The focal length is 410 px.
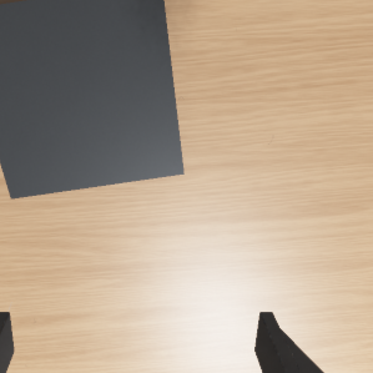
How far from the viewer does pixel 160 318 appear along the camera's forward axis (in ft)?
0.910

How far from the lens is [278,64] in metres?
0.220

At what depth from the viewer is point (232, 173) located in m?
0.242

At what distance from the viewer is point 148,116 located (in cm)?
21.7

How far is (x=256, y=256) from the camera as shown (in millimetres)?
266

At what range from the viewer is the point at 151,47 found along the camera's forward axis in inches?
8.00

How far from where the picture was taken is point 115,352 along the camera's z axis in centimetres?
28.5

